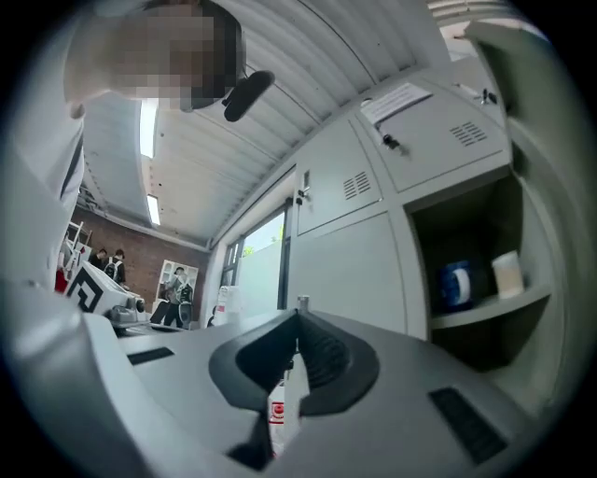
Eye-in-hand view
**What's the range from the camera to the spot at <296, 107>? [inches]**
Around 45.8 inches.

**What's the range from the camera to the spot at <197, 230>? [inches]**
Around 136.1 inches.

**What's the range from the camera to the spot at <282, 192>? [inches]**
Around 76.2 inches.

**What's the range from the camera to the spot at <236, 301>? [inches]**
Around 49.3 inches.

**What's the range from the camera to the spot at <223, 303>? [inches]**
Around 46.8 inches.

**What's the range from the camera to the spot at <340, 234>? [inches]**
Around 12.5 inches.

